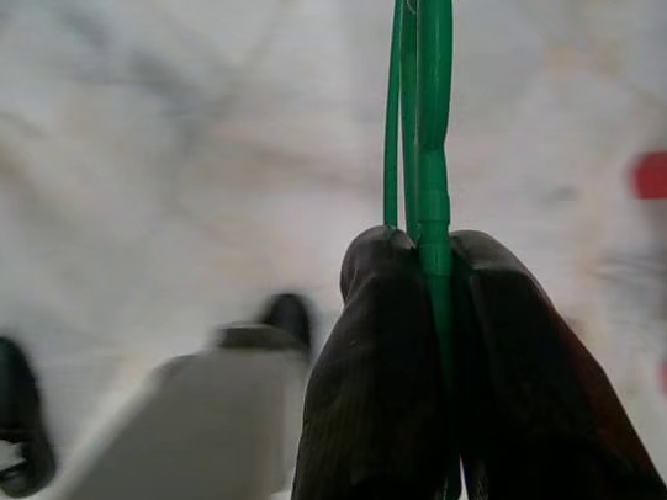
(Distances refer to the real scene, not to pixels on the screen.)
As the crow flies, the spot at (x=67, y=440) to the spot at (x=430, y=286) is 67.4 cm.
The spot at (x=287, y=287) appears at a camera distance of 63.3 cm.
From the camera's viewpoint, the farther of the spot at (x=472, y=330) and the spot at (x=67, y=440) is the spot at (x=67, y=440).
